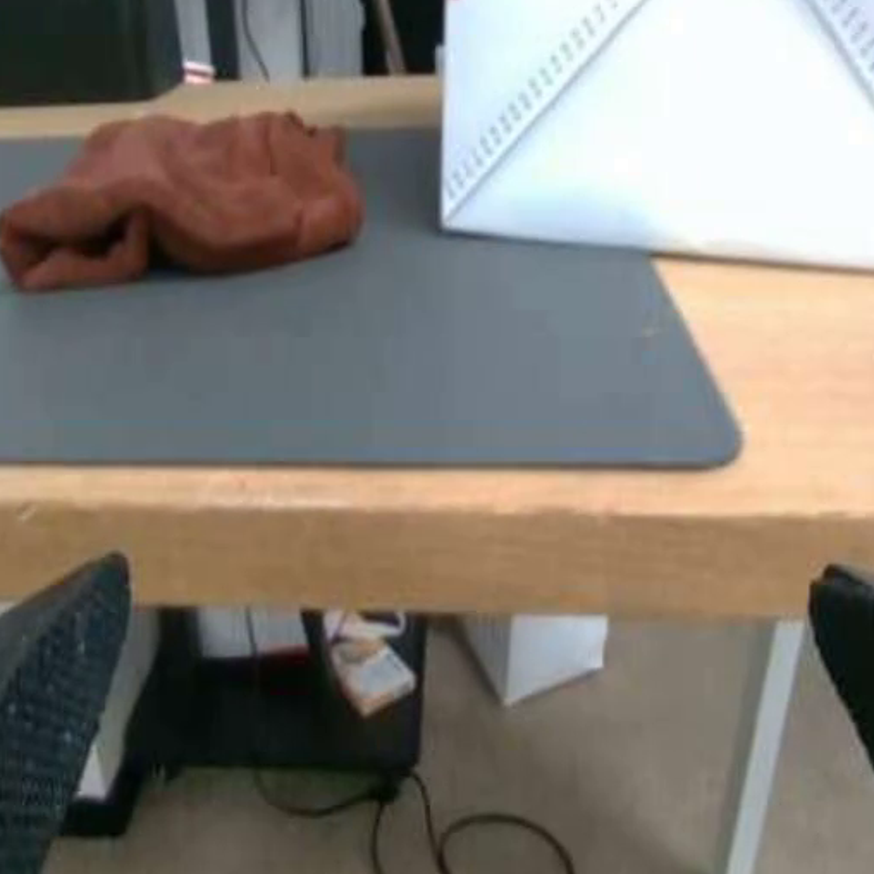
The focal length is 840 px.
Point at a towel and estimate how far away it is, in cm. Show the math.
Pixel: (181, 196)
Edge pixels: (3, 212), (355, 178)
Size in pixels = sqrt((355 - 3)**2 + (212 - 178)**2) = 354 px
Real size ~ 13.4 cm
Depth = focal length * real size / size in pixels = 840 * 13.4 / 354 = 31.8 cm
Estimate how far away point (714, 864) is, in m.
1.027
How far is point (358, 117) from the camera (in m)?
0.607
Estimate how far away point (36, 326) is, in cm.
28.1
